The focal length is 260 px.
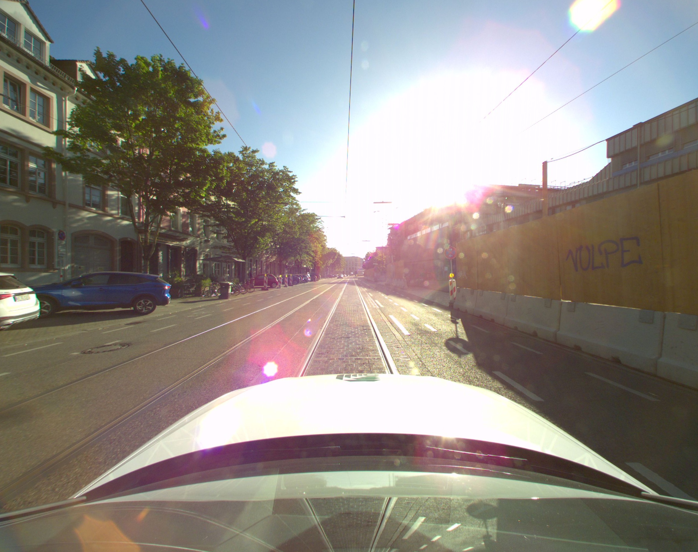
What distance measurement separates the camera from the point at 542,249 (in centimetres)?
665

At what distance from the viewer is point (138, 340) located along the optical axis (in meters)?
6.12

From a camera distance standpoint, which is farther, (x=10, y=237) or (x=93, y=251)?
(x=93, y=251)

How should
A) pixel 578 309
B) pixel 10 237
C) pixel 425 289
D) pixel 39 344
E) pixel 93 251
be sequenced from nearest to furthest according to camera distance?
pixel 578 309 < pixel 39 344 < pixel 10 237 < pixel 93 251 < pixel 425 289

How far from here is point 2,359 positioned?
4940 millimetres

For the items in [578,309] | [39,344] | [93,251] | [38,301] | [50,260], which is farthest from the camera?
[93,251]

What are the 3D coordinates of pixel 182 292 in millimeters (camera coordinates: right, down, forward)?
(-10679, 1102, 16232)

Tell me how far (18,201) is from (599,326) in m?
20.6

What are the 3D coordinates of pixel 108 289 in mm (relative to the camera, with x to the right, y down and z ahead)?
(-9053, 561, 9628)

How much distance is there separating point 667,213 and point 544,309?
124 inches

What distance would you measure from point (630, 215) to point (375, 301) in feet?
35.7

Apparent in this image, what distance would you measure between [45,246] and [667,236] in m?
21.1

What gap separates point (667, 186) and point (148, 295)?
14710 millimetres

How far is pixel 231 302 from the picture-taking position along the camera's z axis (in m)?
14.7

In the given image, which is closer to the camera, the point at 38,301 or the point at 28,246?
the point at 38,301

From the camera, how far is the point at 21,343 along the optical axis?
618 cm

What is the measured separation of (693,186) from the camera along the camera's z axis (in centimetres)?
367

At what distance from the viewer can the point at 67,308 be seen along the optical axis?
9.01 meters

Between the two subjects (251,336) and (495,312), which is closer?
(251,336)

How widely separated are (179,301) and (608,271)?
17579mm

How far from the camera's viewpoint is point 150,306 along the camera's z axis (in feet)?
34.7

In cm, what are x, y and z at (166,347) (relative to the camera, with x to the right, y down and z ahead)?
(-386, 149, 539)

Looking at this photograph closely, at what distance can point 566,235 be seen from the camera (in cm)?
589
